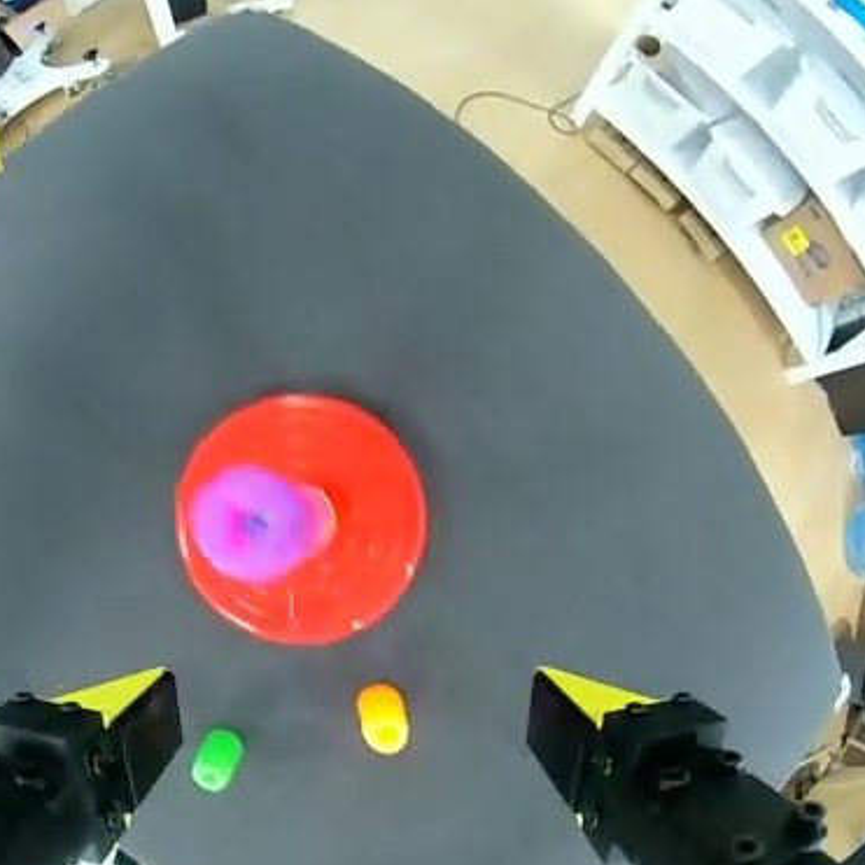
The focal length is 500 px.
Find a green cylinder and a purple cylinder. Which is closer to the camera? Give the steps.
Green cylinder: at (220, 754), depth ≈ 30.2 cm
Purple cylinder: at (255, 521), depth ≈ 13.4 cm
Comparison: 13.4 < 30.2
Answer: purple cylinder
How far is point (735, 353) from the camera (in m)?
1.127
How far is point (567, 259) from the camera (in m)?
0.359
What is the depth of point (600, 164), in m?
1.124
